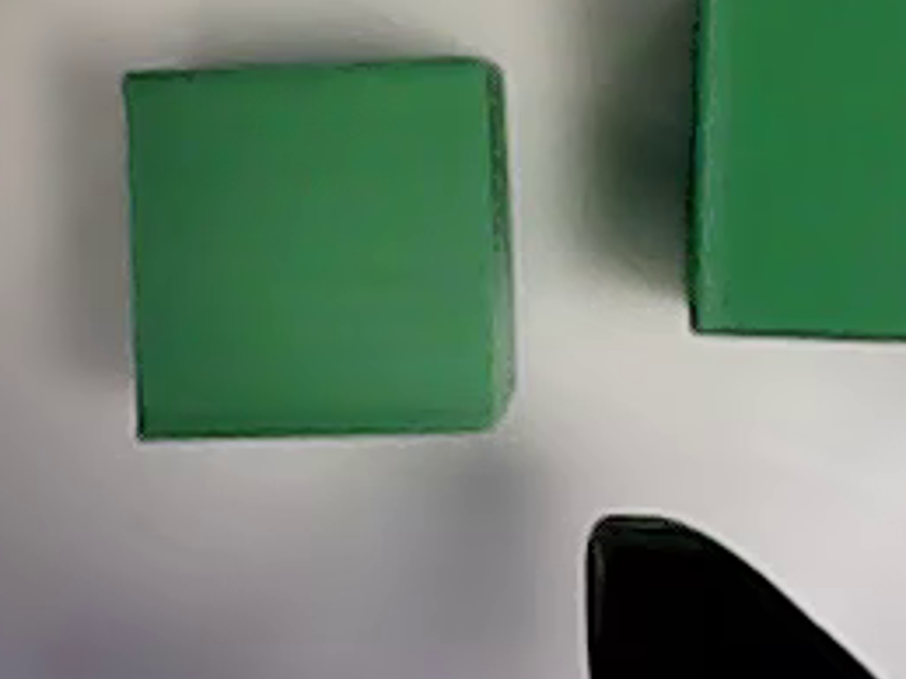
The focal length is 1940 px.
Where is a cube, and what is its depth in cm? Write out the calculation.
Position in the image: (320, 208)
Opposite edges: (134, 255), (508, 243)
Size in pixels = sqrt((508 - 134)^2 + (255 - 243)^2) = 374 px
Actual size ≈ 2.1 cm
Depth = focal length * actual size / size in pixels = 1940 * 2.1 / 374 = 10.9 cm
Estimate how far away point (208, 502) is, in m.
0.13
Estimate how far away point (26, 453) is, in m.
0.13
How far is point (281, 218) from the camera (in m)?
0.10
